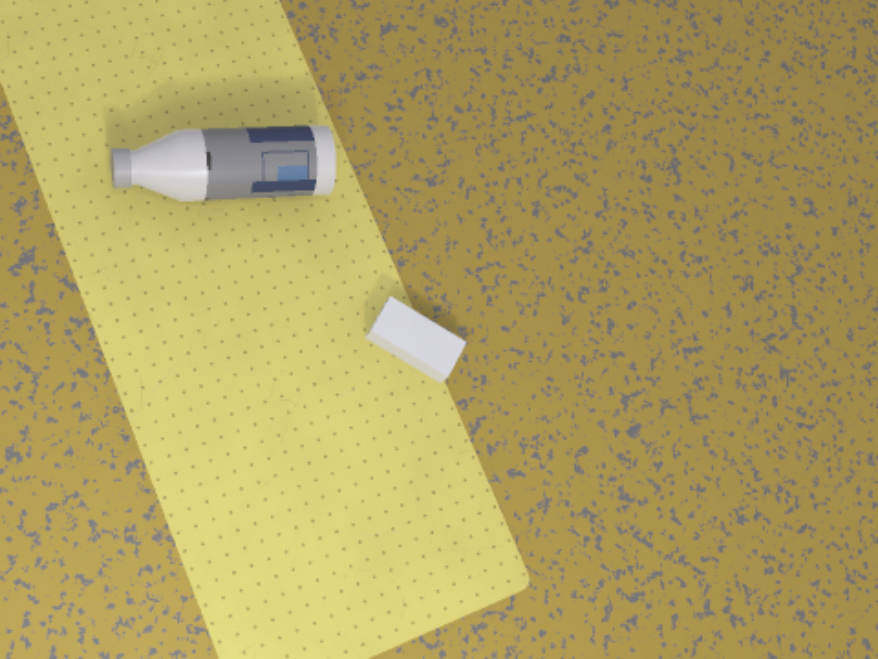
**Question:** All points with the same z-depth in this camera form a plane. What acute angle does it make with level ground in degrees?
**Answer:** 25°.

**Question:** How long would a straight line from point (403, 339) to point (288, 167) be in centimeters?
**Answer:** 15.9 cm.

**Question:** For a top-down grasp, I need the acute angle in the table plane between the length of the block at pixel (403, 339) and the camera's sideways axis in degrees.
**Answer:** 27°.

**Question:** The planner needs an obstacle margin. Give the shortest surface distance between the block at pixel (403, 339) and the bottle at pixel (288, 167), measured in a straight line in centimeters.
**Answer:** 9.4 cm.

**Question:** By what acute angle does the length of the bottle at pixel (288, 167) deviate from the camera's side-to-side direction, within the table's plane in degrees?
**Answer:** 10°.

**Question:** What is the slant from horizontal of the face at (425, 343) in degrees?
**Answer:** 0°.

